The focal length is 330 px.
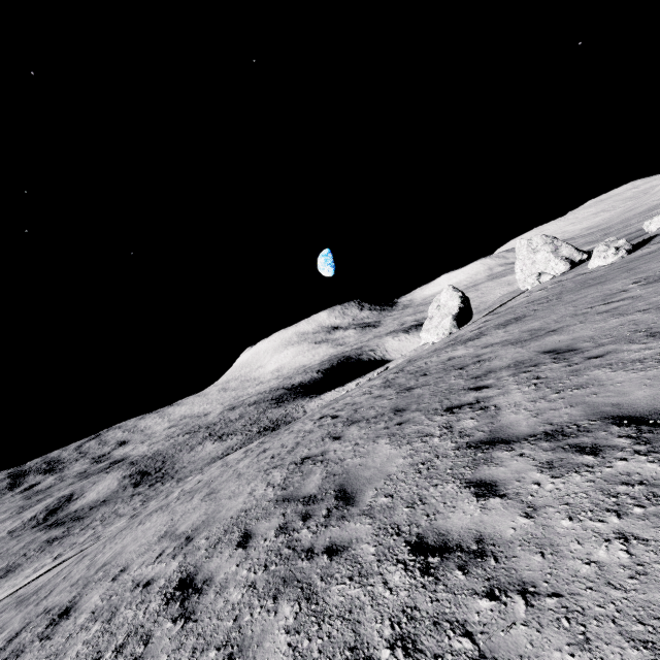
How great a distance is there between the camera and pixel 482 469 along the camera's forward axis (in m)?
4.40

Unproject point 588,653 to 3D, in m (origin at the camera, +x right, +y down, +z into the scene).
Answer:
(1.57, 1.96, 2.00)

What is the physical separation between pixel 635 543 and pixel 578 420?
2.23 m

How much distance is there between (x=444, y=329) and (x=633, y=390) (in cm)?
3407

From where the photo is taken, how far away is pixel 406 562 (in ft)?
11.2

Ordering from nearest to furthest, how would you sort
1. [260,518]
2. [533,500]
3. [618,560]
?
[618,560], [533,500], [260,518]

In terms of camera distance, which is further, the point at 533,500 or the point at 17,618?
the point at 17,618

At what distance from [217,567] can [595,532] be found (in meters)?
5.12

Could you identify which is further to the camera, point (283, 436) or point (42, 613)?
point (283, 436)

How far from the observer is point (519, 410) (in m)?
5.54

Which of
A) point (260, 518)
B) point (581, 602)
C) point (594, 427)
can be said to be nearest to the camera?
point (581, 602)

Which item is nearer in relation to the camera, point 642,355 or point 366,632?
point 366,632

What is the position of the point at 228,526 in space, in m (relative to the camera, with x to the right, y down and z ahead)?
(-2.06, 3.99, 6.70)

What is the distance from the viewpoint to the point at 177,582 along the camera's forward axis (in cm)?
535

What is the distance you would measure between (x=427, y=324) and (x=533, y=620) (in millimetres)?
40513

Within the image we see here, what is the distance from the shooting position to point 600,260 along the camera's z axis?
1956cm

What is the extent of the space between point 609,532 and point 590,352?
506 cm

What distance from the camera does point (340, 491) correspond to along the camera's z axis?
19.1ft

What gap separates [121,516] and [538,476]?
2204 inches

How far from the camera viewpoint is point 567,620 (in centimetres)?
222

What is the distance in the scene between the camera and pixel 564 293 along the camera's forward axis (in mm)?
15617

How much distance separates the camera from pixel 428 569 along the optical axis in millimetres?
3188

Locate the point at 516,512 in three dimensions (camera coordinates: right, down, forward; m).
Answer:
(1.90, 1.86, 3.38)
